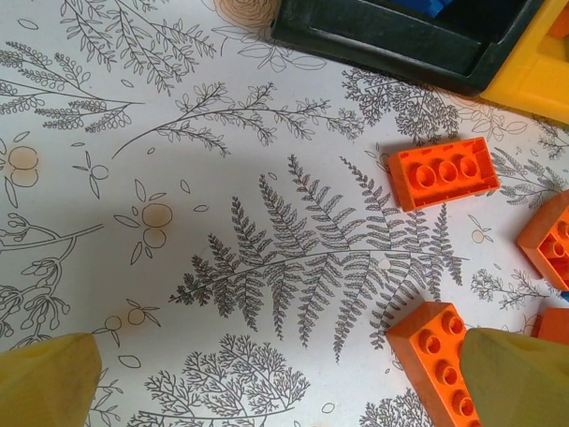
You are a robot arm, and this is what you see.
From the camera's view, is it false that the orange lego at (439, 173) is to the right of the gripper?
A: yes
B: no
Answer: B
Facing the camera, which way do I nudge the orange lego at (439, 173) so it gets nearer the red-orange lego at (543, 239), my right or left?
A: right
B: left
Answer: B
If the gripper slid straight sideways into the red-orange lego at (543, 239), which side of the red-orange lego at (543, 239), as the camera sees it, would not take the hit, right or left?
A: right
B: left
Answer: A
